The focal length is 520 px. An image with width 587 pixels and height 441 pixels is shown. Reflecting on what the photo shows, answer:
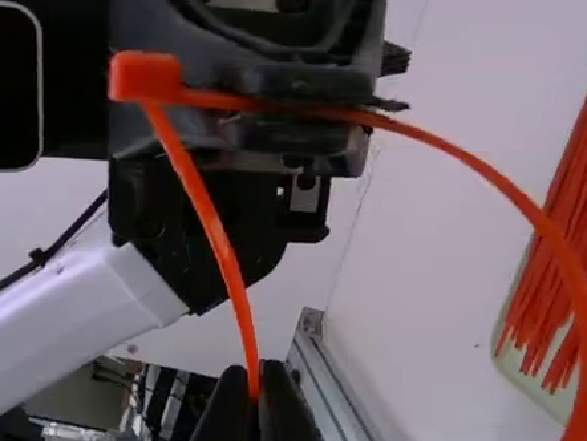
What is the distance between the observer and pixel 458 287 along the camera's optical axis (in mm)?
571

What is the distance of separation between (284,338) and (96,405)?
1307 mm

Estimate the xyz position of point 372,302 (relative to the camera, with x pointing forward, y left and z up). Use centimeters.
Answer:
(74.5, -10.9, -11.3)

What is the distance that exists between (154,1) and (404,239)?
25.01 inches

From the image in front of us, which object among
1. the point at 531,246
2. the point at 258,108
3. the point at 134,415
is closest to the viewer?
the point at 258,108

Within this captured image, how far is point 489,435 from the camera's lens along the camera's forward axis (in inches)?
18.82

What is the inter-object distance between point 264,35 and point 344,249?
0.767m

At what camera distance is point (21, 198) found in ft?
2.425

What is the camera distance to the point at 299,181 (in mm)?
161

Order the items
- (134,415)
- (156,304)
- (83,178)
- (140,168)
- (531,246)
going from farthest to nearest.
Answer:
(134,415) > (83,178) > (531,246) > (156,304) > (140,168)

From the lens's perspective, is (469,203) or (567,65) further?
(469,203)

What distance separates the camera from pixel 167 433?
1713mm

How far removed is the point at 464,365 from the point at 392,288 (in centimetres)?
18.3

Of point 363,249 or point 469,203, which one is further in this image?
point 363,249

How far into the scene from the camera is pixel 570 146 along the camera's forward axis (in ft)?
1.500

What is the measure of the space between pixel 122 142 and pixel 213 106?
6.1cm

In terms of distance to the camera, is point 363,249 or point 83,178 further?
point 363,249

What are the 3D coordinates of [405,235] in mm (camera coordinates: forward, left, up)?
(703, -147, -19)

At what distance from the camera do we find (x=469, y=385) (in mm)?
519

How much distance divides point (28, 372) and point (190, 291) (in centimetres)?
9.9

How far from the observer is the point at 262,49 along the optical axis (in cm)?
7.7

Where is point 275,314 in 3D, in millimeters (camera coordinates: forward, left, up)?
(875, 31, -155)

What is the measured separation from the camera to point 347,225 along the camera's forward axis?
866 millimetres
